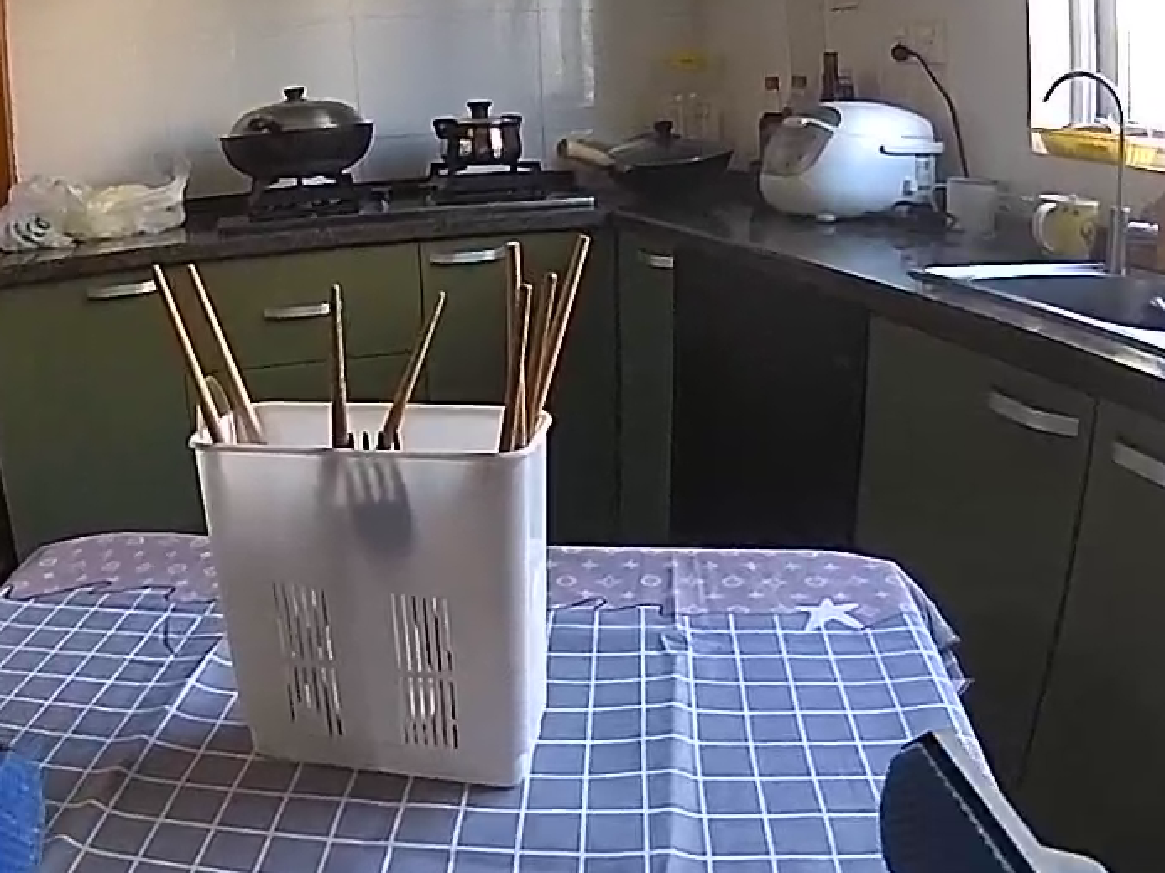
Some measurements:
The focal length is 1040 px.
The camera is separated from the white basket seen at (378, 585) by 41.0 cm.
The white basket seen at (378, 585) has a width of 13.9 cm.
